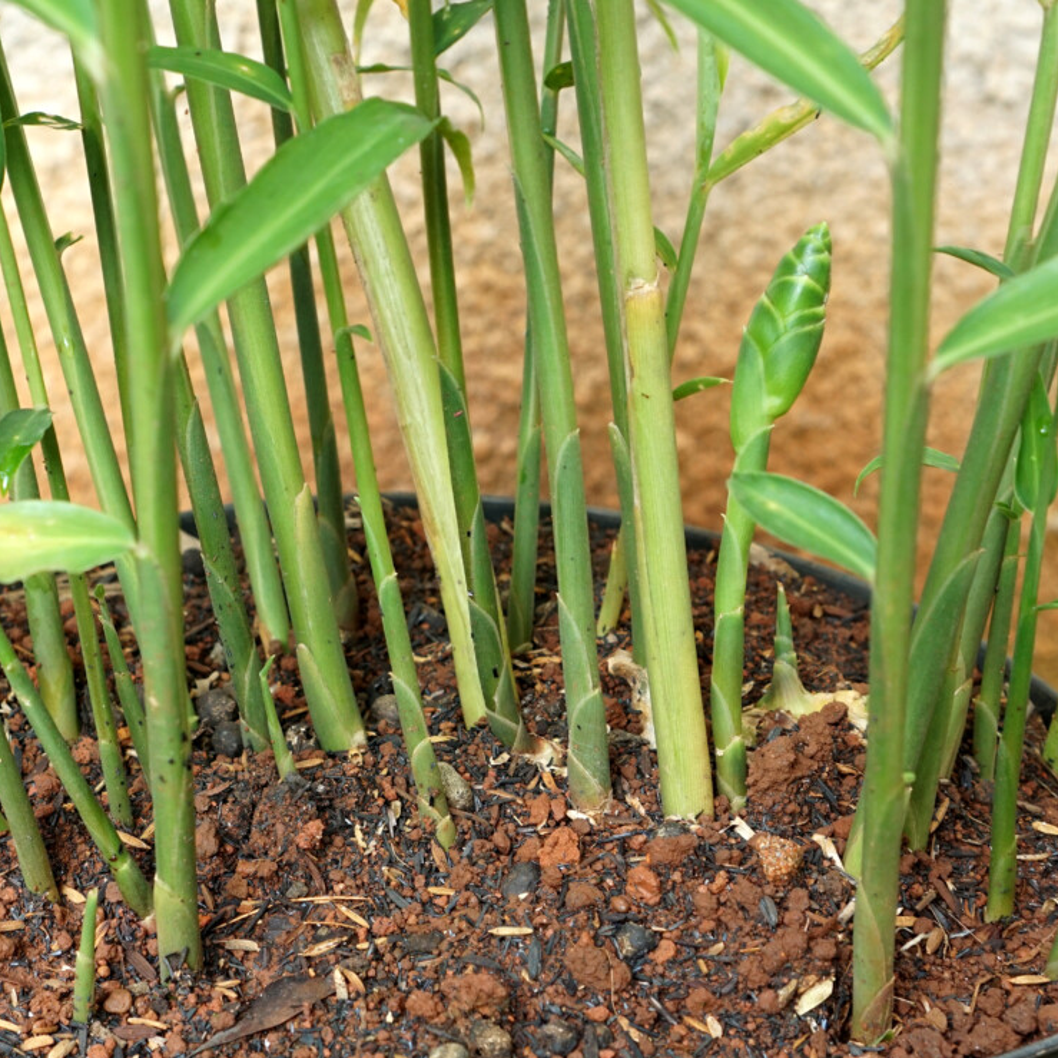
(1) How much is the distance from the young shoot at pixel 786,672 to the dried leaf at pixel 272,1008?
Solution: 18.3 centimetres
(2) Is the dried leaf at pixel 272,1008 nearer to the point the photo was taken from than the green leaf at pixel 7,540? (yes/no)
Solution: No
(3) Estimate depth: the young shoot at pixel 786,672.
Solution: 59.5 centimetres
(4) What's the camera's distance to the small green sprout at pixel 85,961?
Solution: 52.0 centimetres
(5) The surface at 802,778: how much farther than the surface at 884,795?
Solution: 9.9 centimetres
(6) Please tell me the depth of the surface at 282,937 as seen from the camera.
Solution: 55.0 centimetres
